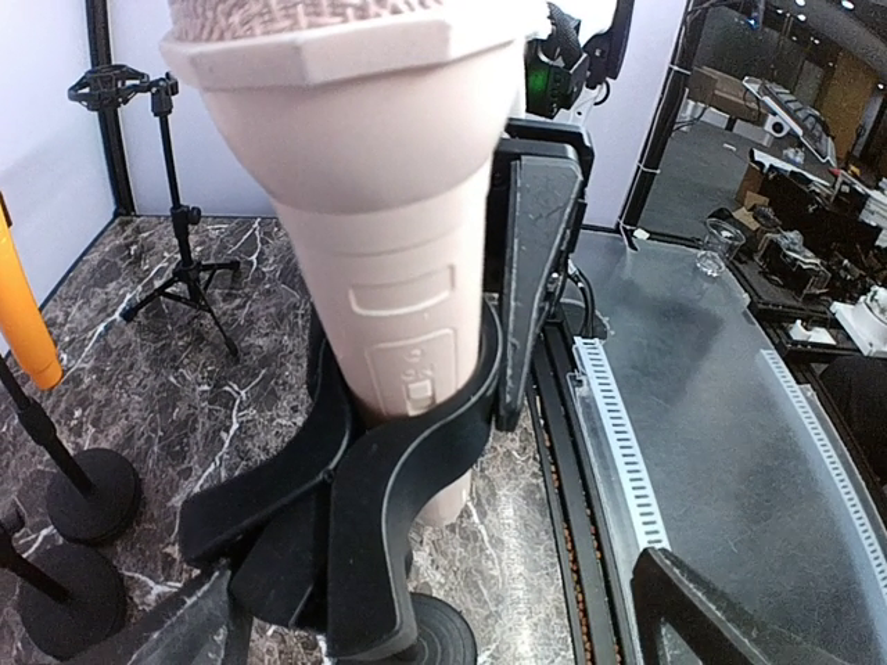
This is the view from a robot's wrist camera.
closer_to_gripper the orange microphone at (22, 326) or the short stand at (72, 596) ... The orange microphone
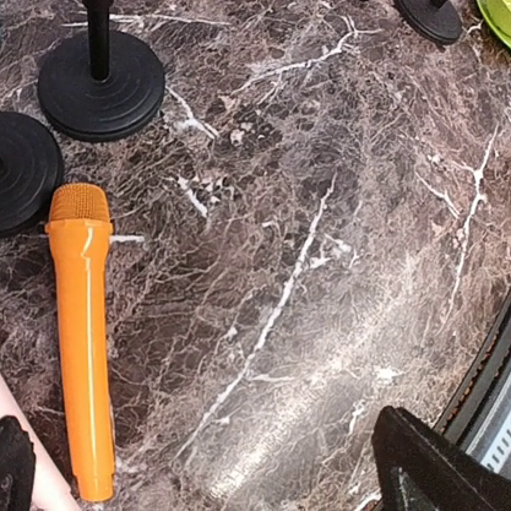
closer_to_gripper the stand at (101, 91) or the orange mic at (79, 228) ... The orange mic
